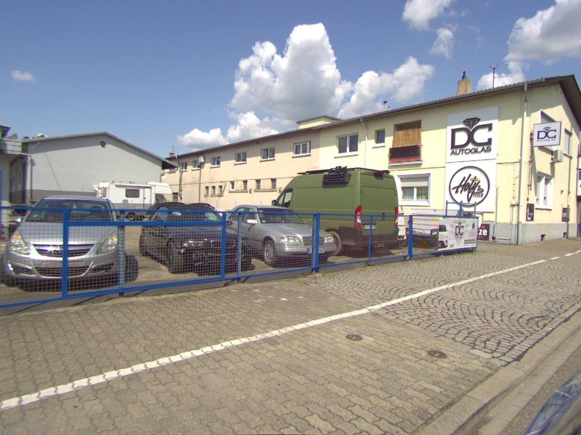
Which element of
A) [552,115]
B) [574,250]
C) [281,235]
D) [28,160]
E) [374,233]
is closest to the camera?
[281,235]

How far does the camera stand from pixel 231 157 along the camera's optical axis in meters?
35.4

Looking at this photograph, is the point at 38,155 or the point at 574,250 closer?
the point at 574,250

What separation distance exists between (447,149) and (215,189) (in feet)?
79.8

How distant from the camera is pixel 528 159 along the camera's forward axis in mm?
17054

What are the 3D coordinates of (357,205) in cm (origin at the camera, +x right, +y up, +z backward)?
(187, 33, -1023)

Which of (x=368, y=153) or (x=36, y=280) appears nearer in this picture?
(x=36, y=280)

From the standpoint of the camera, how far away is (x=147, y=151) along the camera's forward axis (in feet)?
109

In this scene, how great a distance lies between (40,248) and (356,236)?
6292mm

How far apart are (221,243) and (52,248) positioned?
2.98 m

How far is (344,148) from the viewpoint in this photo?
25.7 metres

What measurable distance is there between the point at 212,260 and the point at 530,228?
52.8 ft

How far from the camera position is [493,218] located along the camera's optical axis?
1816cm

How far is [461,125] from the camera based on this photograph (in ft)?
62.8

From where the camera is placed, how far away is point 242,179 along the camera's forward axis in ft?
112

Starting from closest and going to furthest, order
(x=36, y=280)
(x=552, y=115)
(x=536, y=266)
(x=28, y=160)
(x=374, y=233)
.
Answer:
(x=36, y=280)
(x=374, y=233)
(x=536, y=266)
(x=552, y=115)
(x=28, y=160)

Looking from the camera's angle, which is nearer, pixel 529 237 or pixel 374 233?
pixel 374 233

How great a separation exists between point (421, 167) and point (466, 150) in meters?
2.54

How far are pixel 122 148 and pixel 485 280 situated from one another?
3180 centimetres

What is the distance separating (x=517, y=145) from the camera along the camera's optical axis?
1734 cm

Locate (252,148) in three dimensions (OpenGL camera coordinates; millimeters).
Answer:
(-3534, 6096, -32934)

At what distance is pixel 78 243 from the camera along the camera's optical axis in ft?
15.2

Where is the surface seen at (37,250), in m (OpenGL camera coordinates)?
(-3.61, -0.45, -5.03)
